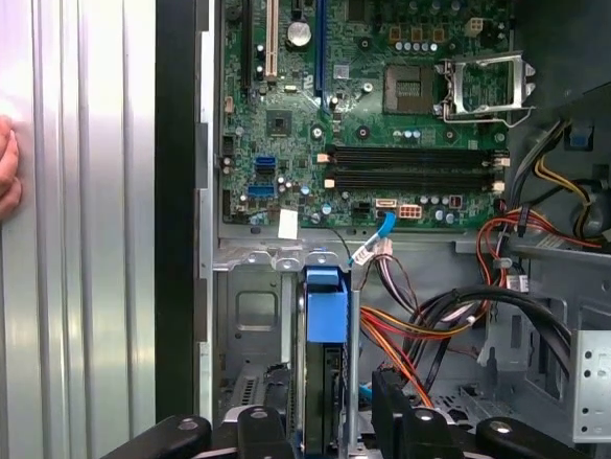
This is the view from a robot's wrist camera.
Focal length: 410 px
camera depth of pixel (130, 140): 14.4 inches
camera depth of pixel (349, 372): 8.8 inches
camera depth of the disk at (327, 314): 8.5 inches
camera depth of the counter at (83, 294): 14.5 inches
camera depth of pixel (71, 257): 14.5 inches
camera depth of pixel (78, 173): 14.4 inches
